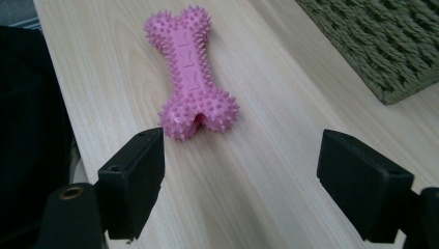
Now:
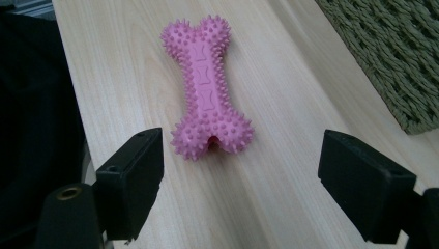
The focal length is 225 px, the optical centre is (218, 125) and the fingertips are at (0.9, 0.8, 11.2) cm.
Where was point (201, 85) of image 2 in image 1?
[185, 68]
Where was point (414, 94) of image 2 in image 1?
[385, 64]
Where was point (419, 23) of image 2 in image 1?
out of view
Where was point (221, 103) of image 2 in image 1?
[205, 82]
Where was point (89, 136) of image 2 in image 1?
[76, 128]
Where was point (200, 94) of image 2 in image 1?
[184, 76]
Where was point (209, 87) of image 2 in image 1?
[193, 69]
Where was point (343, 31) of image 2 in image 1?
[316, 17]
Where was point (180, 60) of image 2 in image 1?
[164, 48]
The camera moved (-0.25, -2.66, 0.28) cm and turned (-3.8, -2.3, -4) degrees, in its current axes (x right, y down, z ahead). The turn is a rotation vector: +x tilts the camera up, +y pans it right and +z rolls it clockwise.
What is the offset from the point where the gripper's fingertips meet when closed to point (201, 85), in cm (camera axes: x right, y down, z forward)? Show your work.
Match in image 1: (185, 68)
Lens distortion: small
Without the rotation = (185, 68) rotated by (3.8, 2.3, 4) degrees = (198, 50)
Disparity in y = 50 - 85 = -35 px
Pixels from centre = 50 - 125 = -75 px
Depth = (focal length × move down - pixels from centre × move ahead) / disparity = (225 × (-2.66) - (-75) × 0.28) / (-35) = (-598.5 - (-21)) / (-35) = -577.5 / (-35) = 16.5 cm
Right of the camera = (x - centre x) × depth / focal length = (201 - 218) × 16.5 / 225 = -1.2 cm
Down from the camera = (y - centre y) × depth / focal length = (85 - 125) × 16.5 / 225 = -2.9 cm
From the fingertips = (right, down, depth) - fingertips = (-1.2, -2.9, 16.5) - (0.9, 0.8, 11.2) = (-2.1, -3.7, 5.3) cm
Would the fingertips close on that exact spot? no
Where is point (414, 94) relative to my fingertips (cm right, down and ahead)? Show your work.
Match in image 1: (385, 64)
Lens distortion: small
Without the rotation = (385, 64) rotated by (3.8, 2.3, 4) degrees = (408, 58)
Disparity in y = 58 - 94 = -36 px
Pixels from centre = 58 - 125 = -67 px
Depth = (focal length × move down - pixels from centre × move ahead) / disparity = (225 × (-2.66) - (-67) × 0.28) / (-36) = (-598.5 - (-18.76)) / (-36) = -579.74 / (-36) = 16.1 cm
Right of the camera ≈ 14.2 cm
Down from the camera ≈ -2.2 cm
From the fingertips = (right, down, depth) - fingertips = (14.2, -2.2, 16.1) - (0.9, 0.8, 11.2) = (13.3, -3.0, 4.9) cm
Would the fingertips close on that exact spot? no
